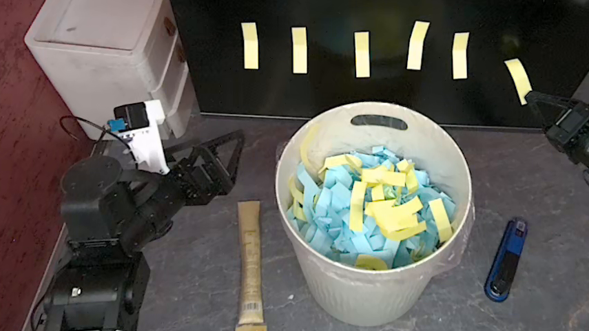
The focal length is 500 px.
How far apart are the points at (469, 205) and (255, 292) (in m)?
0.42
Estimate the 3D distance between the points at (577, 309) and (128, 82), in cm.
89.3
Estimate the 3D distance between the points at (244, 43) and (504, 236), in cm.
59.3
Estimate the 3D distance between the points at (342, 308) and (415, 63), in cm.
41.6
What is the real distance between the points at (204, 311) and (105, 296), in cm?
40.3
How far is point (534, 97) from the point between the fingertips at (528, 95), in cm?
1.0
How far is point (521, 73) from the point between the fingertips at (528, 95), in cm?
3.4
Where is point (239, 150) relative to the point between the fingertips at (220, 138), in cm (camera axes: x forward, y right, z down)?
-4.5, 3.5, 1.1
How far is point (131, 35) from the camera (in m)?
0.91
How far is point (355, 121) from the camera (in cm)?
77.3
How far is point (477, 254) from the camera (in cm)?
91.0
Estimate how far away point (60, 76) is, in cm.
90.7
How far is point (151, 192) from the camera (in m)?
0.56
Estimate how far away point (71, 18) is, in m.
0.95
